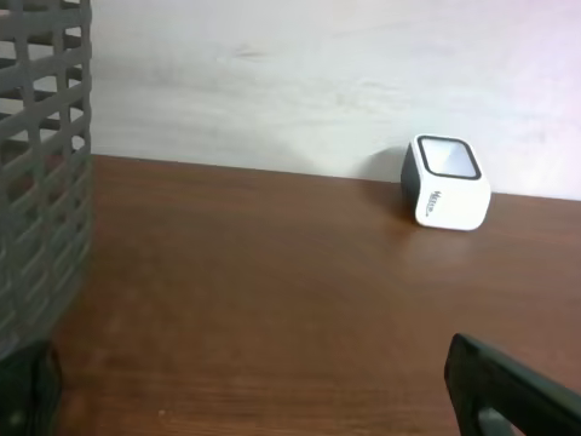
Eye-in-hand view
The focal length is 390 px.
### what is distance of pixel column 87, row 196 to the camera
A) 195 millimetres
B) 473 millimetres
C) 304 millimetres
C

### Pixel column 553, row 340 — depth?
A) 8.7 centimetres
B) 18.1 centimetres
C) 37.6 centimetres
C

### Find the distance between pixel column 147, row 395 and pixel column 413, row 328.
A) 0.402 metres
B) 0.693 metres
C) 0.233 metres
C

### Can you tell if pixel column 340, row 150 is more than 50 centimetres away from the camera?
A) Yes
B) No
A

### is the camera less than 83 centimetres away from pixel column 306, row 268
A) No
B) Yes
B

